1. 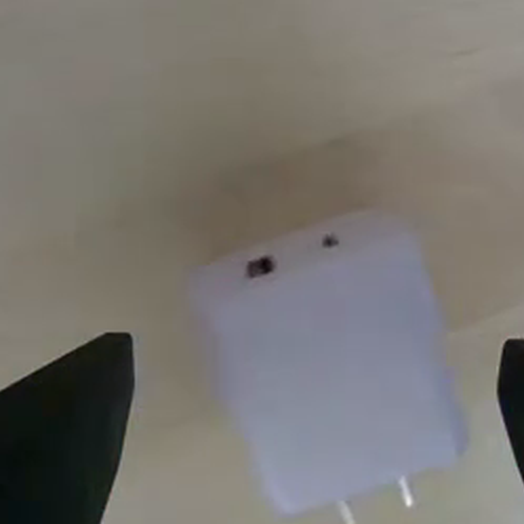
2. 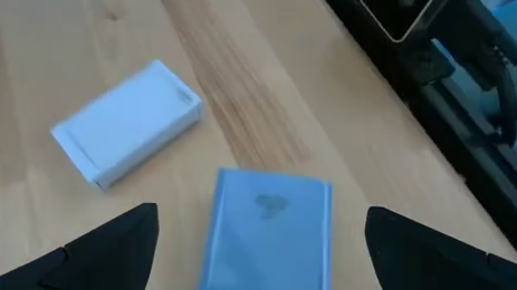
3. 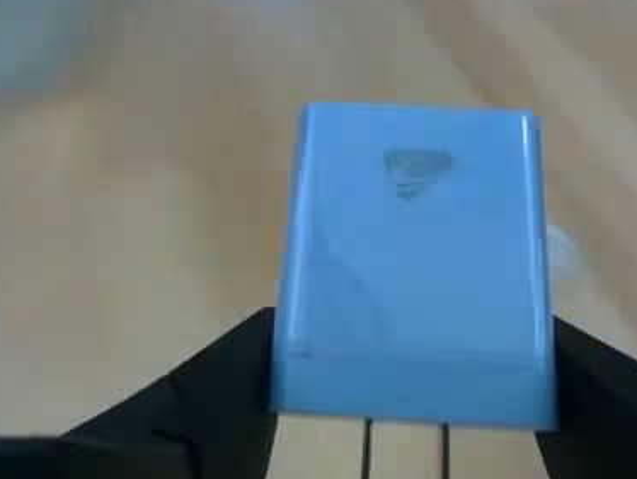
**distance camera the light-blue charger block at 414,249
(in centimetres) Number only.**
8.8

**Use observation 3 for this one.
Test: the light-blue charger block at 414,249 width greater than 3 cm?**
Yes

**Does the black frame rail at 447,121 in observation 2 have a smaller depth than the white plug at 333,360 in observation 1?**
No

